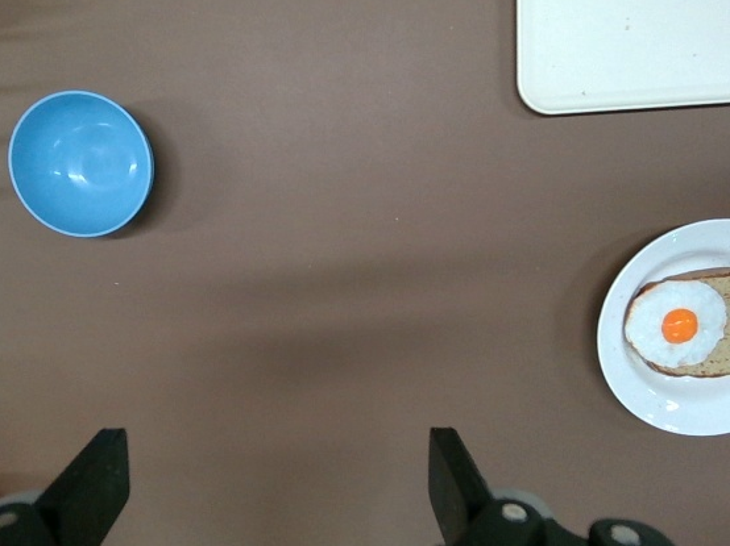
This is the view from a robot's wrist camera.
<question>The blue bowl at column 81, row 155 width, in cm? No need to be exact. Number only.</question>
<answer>13</answer>
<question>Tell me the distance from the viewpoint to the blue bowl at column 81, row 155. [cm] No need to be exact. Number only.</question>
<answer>51</answer>
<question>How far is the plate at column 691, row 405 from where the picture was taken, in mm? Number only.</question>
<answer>522</answer>
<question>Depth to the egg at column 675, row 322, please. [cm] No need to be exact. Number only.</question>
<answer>51</answer>
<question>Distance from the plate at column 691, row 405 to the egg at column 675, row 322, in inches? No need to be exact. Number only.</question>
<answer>4</answer>
